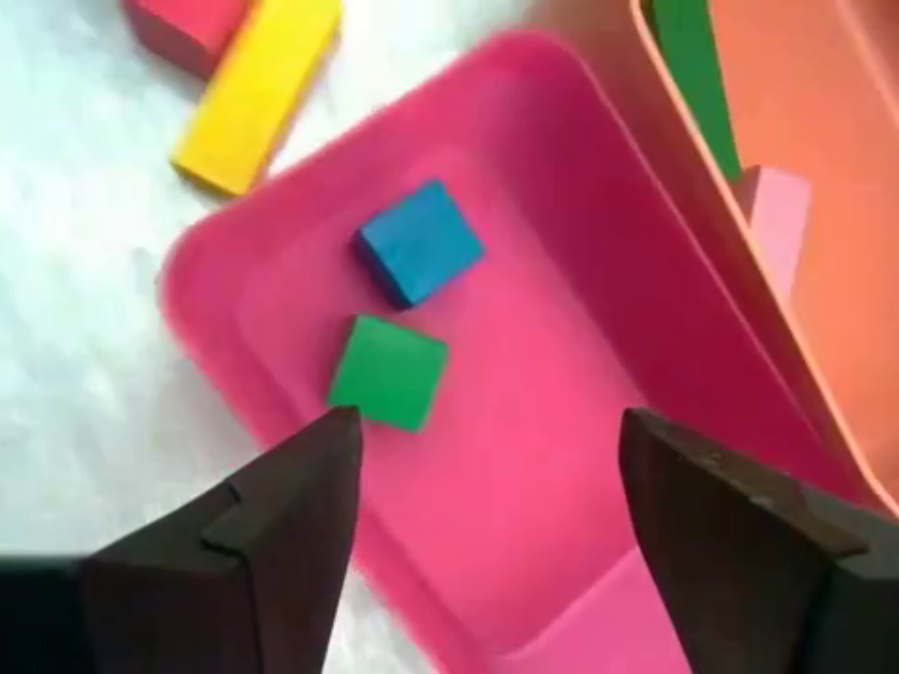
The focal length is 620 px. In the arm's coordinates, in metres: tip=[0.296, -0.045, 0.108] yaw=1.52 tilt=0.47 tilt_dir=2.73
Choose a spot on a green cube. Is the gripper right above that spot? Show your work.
Green cube: pixel (396, 358)
Where the gripper would land: (415, 419)
Error right in the image ≈ -0.006 m
Error up in the image ≈ 0.020 m
Image right, in the arm's axes = (cos(yaw), sin(yaw)) = (cos(1.52), sin(1.52)) = (0.051, 0.999)
Image up, in the arm's axes = (-sin(yaw), cos(yaw)) = (-0.999, 0.051)
Move = error right * image right + error up * image up = -0.006 * (0.051, 0.999) + 0.020 * (-0.999, 0.051) = (-0.020, -0.005) m
Target = tip + move = (0.296, -0.045) + (-0.020, -0.005) = (0.276, -0.050) m
Distance to move = sqrt((-0.020)^2 + (-0.005)^2) = 0.021 m
Lined up (within 0.02 m)? 0.021 >= 0.02, so no
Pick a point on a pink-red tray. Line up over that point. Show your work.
Pink-red tray: pixel (590, 326)
Where the gripper would land: (415, 419)
Error right in the image ≈ 0.073 m
Error up in the image ≈ 0.035 m
Image right, in the arm's axes = (cos(yaw), sin(yaw)) = (cos(1.52), sin(1.52)) = (0.051, 0.999)
Image up, in the arm's axes = (-sin(yaw), cos(yaw)) = (-0.999, 0.051)
Move = error right * image right + error up * image up = 0.073 * (0.051, 0.999) + 0.035 * (-0.999, 0.051) = (-0.031, 0.075) m
Target = tip + move = (0.296, -0.045) + (-0.031, 0.075) = (0.265, 0.030) m
Distance to move = sqrt((-0.031)^2 + 0.075^2) = 0.081 m
Lined up before the move (within 0.02 m)? 0.081 >= 0.02, so no
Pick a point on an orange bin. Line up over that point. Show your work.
Orange bin: pixel (877, 85)
Where the gripper would land: (415, 419)
Error right in the image ≈ 0.211 m
Error up in the image ≈ 0.146 m
Image right, in the arm's axes = (cos(yaw), sin(yaw)) = (cos(1.52), sin(1.52)) = (0.051, 0.999)
Image up, in the arm's axes = (-sin(yaw), cos(yaw)) = (-0.999, 0.051)
Move = error right * image right + error up * image up = 0.211 * (0.051, 0.999) + 0.146 * (-0.999, 0.051) = (-0.135, 0.218) m
Target = tip + move = (0.296, -0.045) + (-0.135, 0.218) = (0.161, 0.173) m
Distance to move = sqrt((-0.135)^2 + 0.218^2) = 0.256 m
Lined up before the move (within 0.02 m)? 0.256 >= 0.02, so no
